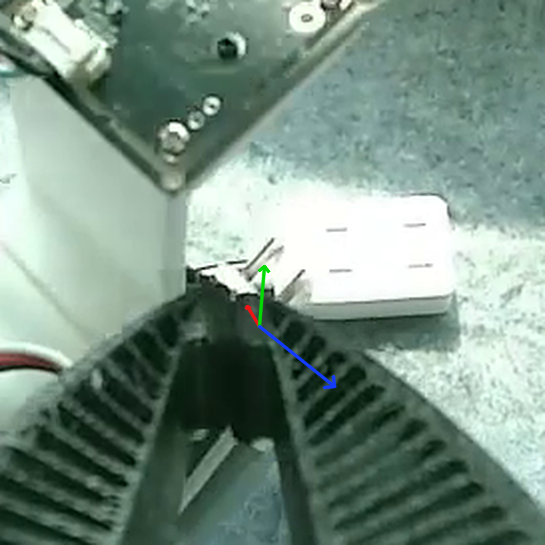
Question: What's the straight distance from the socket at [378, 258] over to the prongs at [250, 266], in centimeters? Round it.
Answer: 4 centimeters.

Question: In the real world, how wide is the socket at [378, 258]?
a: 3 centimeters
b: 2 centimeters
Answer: a

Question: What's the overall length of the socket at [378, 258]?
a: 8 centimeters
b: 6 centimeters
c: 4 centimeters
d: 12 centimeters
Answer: b

